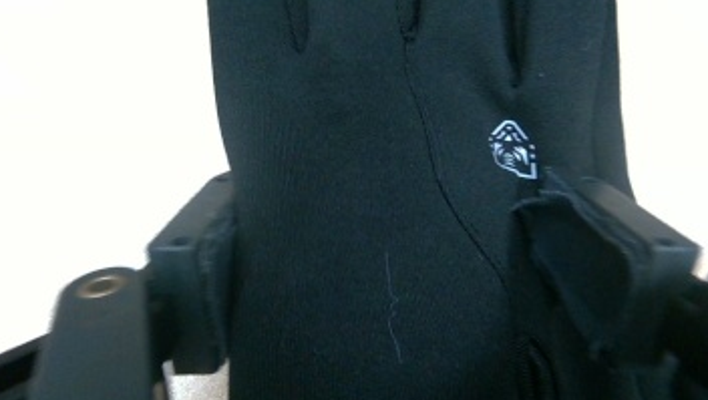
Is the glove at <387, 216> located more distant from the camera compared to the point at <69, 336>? Yes.
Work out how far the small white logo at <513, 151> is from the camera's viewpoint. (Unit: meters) 0.097 meters.
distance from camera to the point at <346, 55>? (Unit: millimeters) 99 millimeters.
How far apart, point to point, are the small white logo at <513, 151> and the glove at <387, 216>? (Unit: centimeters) 3.3 centimeters.
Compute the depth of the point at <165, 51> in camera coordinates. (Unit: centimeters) 13.0 centimeters.
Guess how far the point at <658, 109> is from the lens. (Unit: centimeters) 12.3 centimeters.
